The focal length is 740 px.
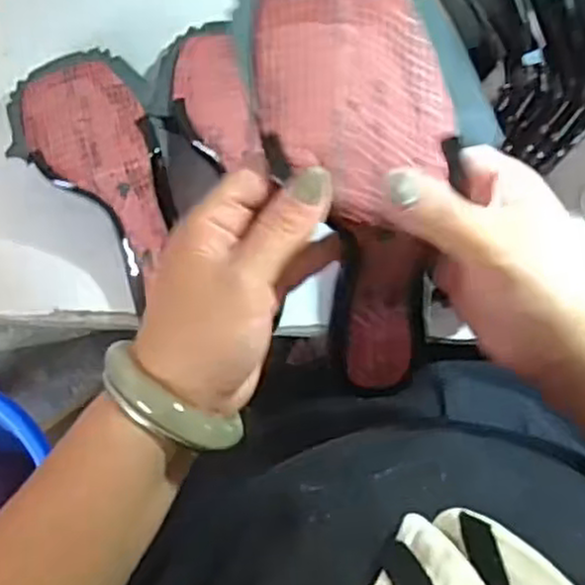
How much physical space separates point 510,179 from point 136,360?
0.179 m

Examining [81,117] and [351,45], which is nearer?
[351,45]

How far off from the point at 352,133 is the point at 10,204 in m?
0.339

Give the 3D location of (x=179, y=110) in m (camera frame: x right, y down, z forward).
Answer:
(-0.077, -0.124, 0.501)

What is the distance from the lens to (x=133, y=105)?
0.498 meters

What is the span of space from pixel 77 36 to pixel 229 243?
1.073 feet

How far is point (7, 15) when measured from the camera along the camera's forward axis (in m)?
0.547

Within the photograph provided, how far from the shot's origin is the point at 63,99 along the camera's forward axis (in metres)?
0.509

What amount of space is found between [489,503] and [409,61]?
0.184 meters

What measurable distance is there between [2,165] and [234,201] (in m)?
0.310

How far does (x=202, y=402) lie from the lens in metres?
0.312

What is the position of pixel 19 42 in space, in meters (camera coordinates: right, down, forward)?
(-0.207, -0.190, 0.551)

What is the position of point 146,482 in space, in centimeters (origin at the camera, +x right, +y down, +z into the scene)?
(-6.3, 8.2, 31.3)

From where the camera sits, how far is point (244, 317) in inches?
12.05

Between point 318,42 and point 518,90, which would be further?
point 518,90

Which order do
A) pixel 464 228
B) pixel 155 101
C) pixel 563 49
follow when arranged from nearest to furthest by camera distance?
pixel 464 228, pixel 563 49, pixel 155 101

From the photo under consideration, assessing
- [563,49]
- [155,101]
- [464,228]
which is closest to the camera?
[464,228]

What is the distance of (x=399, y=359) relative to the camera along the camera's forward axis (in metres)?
0.405

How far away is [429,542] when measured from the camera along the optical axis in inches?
8.35

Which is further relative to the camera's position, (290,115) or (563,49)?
(563,49)

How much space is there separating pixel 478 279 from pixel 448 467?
0.256 feet

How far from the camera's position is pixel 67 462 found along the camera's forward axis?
12.27 inches

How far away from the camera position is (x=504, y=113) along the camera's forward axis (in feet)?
1.560
